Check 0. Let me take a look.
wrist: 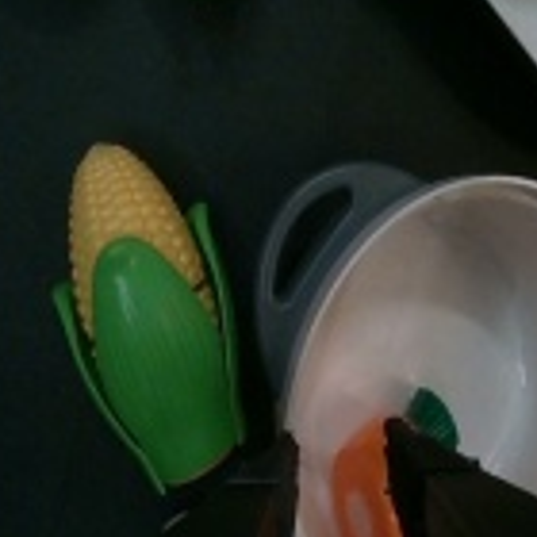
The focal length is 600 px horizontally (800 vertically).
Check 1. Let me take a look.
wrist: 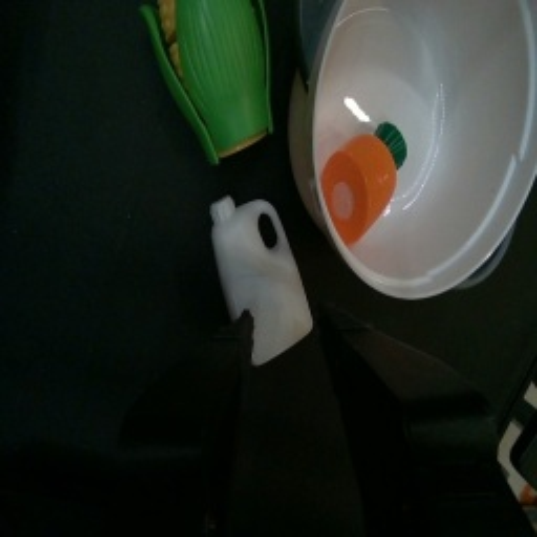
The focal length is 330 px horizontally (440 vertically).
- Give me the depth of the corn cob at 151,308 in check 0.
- Around 0.158 m
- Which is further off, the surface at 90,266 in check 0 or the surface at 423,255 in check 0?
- The surface at 423,255 in check 0
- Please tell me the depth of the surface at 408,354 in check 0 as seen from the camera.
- Around 0.207 m
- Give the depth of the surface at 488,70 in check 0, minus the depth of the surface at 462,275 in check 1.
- 0.044 m
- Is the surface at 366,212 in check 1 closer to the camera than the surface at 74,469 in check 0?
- Yes
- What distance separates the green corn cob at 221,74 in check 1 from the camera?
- Around 0.121 m
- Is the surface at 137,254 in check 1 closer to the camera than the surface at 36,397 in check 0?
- Yes
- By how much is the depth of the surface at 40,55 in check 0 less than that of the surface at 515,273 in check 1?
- 0.054 m
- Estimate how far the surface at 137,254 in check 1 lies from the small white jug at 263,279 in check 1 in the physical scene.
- Around 0.064 m
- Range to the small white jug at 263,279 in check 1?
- Around 0.160 m
